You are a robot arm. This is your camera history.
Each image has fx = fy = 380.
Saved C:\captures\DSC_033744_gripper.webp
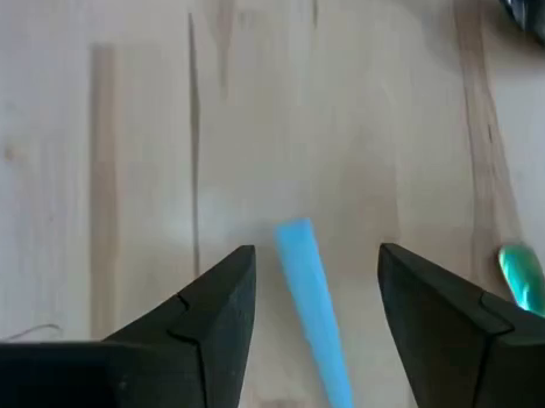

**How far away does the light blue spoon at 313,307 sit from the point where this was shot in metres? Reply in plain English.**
0.159 m, roughly.

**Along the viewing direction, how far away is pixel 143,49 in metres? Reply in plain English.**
It's 0.168 m away.

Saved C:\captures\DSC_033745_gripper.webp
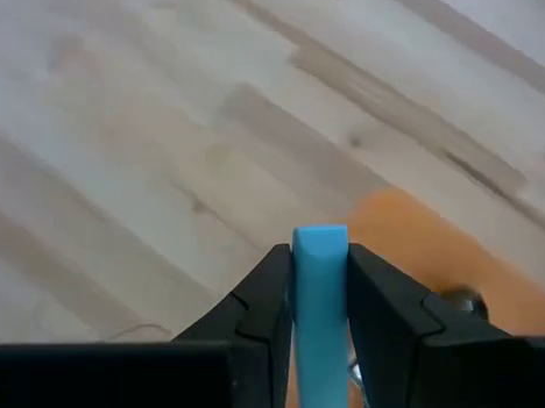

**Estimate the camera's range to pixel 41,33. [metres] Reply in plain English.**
That's 0.293 m.

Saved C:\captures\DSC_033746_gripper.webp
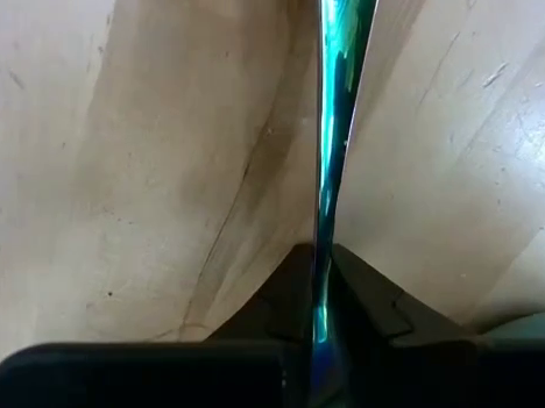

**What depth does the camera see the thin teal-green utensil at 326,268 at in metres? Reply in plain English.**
0.101 m.

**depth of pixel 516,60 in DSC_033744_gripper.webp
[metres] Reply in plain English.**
That's 0.166 m.

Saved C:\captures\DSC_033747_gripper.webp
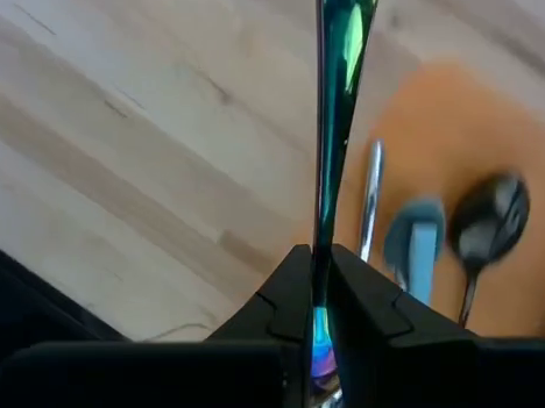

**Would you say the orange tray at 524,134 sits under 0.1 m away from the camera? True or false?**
False

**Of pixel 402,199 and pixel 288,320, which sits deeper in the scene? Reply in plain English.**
pixel 402,199

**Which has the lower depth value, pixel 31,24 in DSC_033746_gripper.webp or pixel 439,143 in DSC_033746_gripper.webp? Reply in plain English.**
Pixel 31,24 in DSC_033746_gripper.webp is nearer.

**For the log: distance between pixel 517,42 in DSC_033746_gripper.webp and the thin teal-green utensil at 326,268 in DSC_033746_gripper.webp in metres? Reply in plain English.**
About 0.074 m.

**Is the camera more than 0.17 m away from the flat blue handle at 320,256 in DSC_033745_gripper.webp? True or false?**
False

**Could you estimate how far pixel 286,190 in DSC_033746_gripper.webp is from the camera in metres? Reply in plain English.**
It's roughly 0.102 m from the lens.

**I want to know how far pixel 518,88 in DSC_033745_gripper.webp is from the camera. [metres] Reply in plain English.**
Somewhere near 0.259 m.

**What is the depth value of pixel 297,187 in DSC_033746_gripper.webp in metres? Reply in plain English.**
0.102 m or so.

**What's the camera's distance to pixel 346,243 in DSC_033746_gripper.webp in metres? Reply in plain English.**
0.113 m, roughly.

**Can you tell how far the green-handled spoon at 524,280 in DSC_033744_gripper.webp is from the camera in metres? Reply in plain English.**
About 0.154 m.

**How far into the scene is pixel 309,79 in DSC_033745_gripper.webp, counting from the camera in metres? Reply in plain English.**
0.273 m, roughly.

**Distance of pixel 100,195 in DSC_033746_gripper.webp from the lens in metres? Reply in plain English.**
0.096 m or so.

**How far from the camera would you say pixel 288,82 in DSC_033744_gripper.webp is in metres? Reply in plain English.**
Estimated at 0.167 m.

